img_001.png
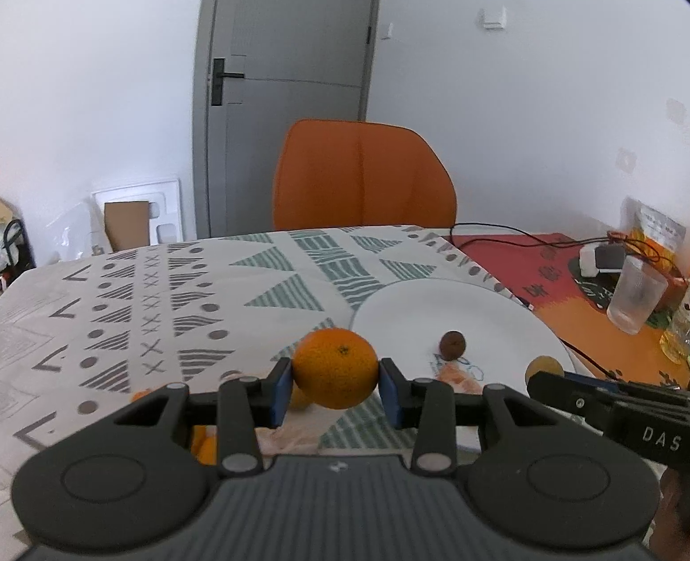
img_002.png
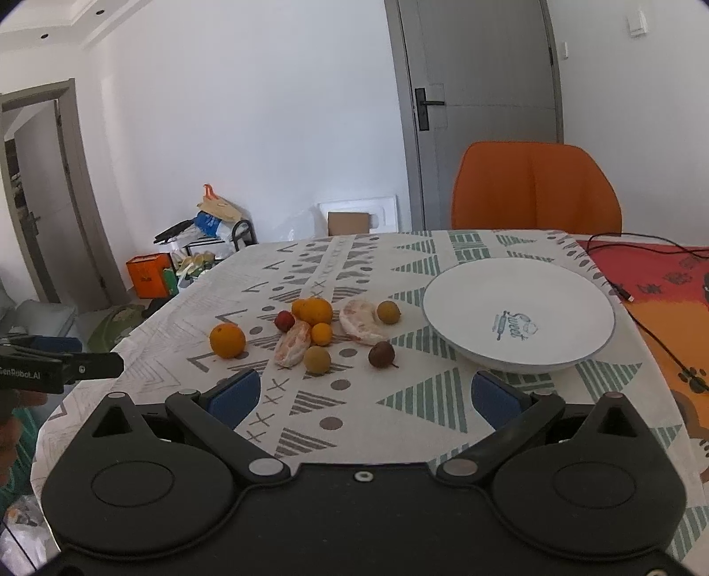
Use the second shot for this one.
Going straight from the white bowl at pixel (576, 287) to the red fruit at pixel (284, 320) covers 34.9 cm.
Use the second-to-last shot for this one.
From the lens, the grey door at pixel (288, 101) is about 145.0 cm away.
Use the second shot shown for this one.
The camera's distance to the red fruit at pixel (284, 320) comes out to 38.6 cm.
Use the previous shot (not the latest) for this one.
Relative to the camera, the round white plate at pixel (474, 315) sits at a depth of 32.8 cm.
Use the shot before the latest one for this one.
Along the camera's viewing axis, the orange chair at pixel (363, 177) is 79.4 cm out.
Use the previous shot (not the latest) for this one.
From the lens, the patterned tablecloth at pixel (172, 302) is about 31.6 cm away.
